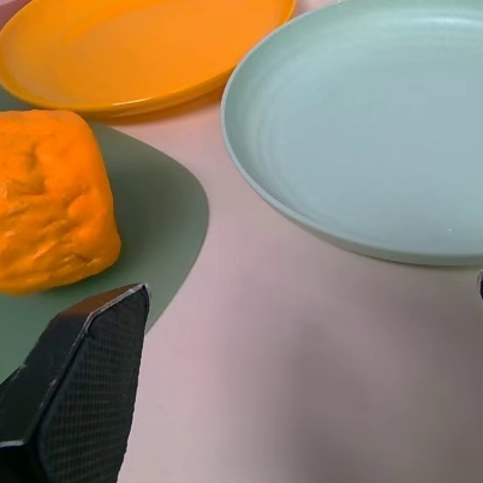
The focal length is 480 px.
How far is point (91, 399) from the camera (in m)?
0.07
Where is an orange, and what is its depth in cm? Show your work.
Pixel: (25, 201)
Endpoints: (4, 112), (42, 289)
Apparent size = sqrt((42 - 4)^2 + (289 - 112)^2) = 181 px
Actual size ≈ 6.3 cm
Depth = focal length * actual size / apparent size = 480 * 6.3 / 181 = 16.7 cm
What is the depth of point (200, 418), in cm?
15.9
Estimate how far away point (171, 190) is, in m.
0.23
